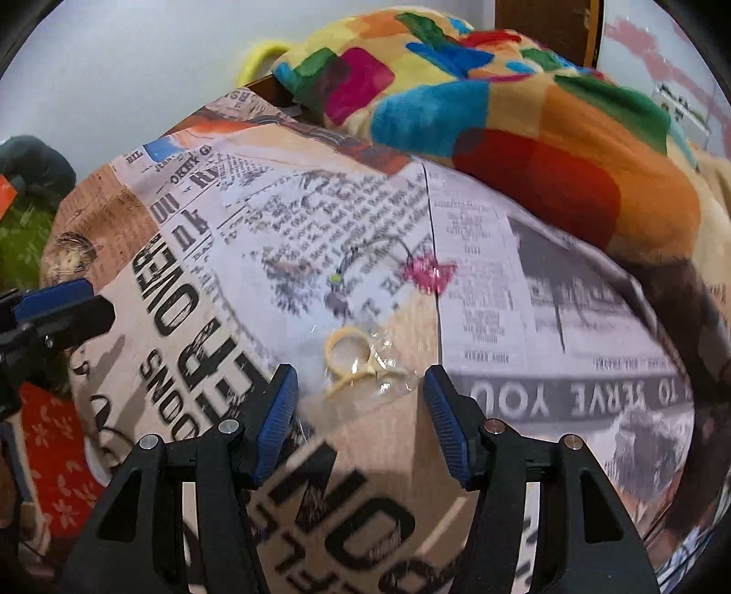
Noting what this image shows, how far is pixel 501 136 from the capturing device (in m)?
0.206

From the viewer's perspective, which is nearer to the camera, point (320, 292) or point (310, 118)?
point (320, 292)

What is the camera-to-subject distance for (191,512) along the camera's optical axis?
98 millimetres

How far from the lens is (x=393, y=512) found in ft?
0.314

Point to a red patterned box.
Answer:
(50,462)

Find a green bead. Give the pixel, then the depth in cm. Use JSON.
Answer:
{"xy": [337, 276], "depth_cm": 15.7}

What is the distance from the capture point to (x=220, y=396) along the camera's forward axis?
13.1 cm

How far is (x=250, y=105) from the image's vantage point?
0.450 metres

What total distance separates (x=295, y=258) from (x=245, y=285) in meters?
0.035

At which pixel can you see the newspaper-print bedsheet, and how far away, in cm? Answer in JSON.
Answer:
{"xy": [503, 329], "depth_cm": 12.9}

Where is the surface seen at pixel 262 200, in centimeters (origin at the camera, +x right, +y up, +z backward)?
(-7.5, 8.2, -20.6)

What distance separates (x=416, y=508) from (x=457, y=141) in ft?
0.985

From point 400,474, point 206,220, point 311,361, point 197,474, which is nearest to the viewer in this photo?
point 197,474

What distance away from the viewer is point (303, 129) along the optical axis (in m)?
0.272

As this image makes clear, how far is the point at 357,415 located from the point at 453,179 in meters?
0.179

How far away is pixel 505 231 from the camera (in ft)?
0.523

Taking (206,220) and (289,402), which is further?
(206,220)

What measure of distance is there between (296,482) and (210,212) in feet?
0.712

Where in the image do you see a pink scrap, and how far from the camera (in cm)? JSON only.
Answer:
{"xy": [427, 274], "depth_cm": 15.0}

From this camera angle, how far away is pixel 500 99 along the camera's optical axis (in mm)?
189

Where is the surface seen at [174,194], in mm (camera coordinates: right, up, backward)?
(-203, 120, -248)
